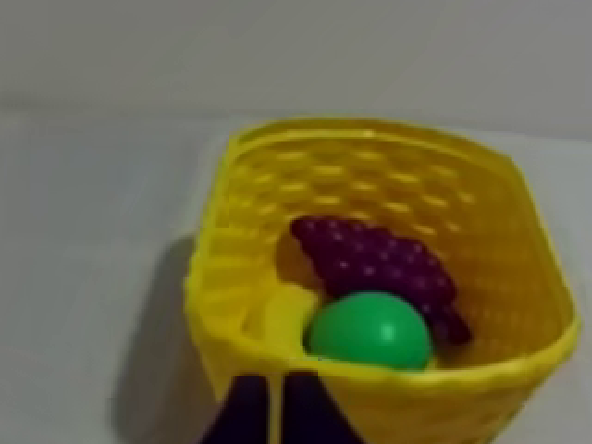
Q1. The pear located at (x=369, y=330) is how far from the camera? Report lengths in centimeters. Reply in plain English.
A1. The depth is 38.1 cm.

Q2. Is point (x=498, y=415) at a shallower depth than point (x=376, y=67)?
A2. yes

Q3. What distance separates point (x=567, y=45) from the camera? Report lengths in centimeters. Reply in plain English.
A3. I'd say 65.2 cm.

